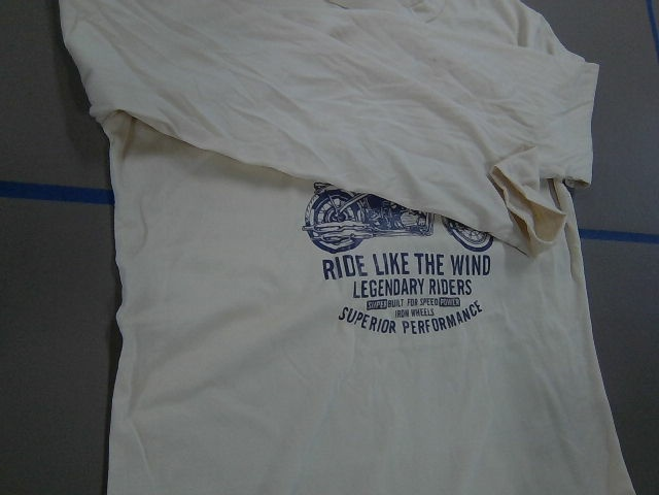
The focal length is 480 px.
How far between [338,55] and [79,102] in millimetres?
201

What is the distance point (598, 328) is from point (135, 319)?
402 mm

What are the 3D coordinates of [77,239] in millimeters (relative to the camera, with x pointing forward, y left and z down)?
(293, 155, -6)

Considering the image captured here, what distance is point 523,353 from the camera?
15.85 inches

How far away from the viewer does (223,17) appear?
0.37 meters

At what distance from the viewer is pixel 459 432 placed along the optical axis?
359 mm

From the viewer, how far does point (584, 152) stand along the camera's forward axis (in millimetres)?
480

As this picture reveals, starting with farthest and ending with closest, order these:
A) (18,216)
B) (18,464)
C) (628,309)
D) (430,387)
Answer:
(628,309)
(430,387)
(18,216)
(18,464)

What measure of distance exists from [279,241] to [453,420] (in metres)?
0.19

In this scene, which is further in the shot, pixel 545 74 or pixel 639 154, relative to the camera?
pixel 639 154

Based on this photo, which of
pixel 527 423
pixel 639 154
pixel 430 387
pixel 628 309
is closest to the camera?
pixel 430 387

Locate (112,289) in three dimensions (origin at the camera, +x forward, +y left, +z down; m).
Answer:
(0.295, 0.134, 0.024)

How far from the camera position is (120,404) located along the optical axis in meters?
0.28

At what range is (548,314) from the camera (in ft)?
1.39

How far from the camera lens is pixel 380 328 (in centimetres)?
35.3

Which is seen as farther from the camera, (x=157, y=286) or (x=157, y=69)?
(x=157, y=69)

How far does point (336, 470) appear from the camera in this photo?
317mm

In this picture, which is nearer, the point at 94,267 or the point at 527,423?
the point at 94,267

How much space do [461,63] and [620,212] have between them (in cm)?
22.9

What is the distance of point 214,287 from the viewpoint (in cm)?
31.5

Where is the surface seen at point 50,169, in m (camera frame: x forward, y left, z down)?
(0.297, 0.173, -0.050)

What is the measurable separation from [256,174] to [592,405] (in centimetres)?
35.0

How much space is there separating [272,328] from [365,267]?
0.09m
